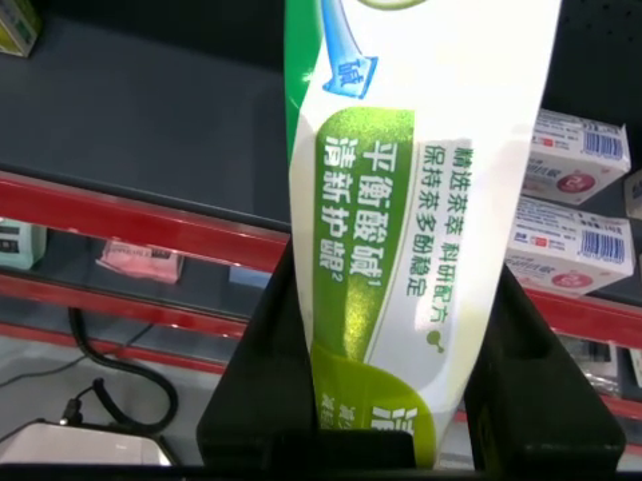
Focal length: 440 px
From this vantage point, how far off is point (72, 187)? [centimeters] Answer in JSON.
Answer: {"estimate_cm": 29}
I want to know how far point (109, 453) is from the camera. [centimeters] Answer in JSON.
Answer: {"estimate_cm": 88}
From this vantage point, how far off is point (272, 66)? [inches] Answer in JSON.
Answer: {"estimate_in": 14}
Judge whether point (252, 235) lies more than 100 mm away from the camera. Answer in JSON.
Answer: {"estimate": true}
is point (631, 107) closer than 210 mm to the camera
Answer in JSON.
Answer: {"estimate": false}
